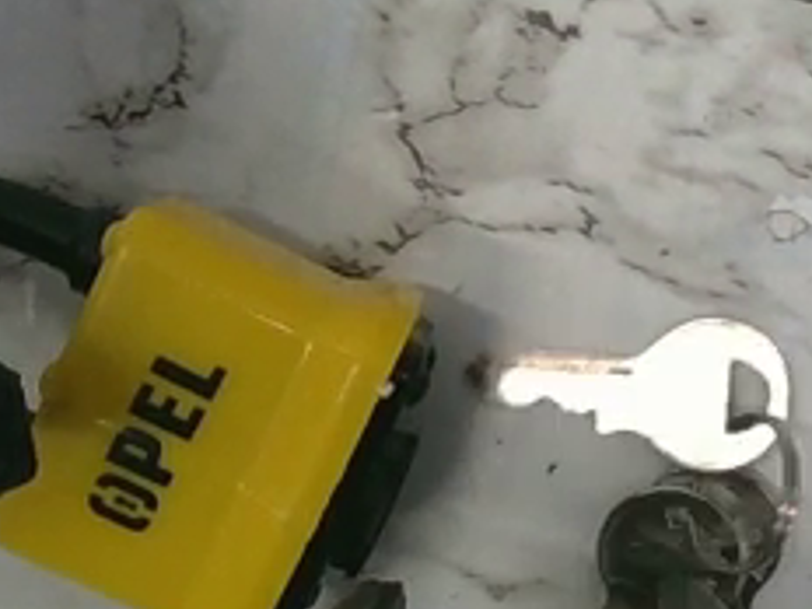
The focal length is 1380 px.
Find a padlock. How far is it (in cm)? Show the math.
Pixel: (225, 449)
Edge pixels: (52, 367), (387, 509)
Apparent span = sqrt((387 - 52)**2 + (509 - 367)**2) = 364 px
True span ~ 4.3 cm
Depth = focal length * true span / apparent span = 1380 * 4.3 / 364 = 16.3 cm
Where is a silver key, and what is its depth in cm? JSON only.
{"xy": [670, 393], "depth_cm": 17.4}
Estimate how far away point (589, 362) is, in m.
0.175
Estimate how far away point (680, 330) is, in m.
0.172
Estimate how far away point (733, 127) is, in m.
0.165
